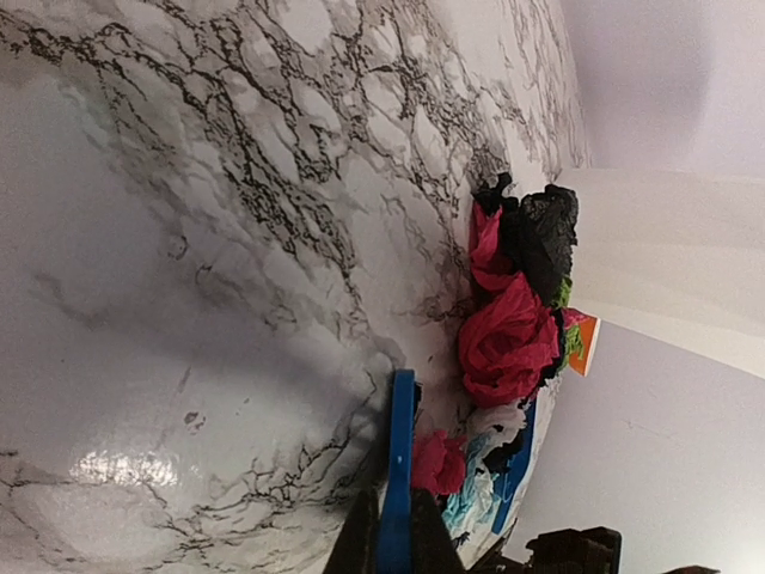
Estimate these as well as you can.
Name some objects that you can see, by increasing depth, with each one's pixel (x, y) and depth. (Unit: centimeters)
1. red plastic bag: [439, 463], 22.6 cm
2. red plastic bag: [490, 269], 24.8 cm
3. red plastic bag: [505, 348], 25.4 cm
4. orange box: [589, 328], 56.9 cm

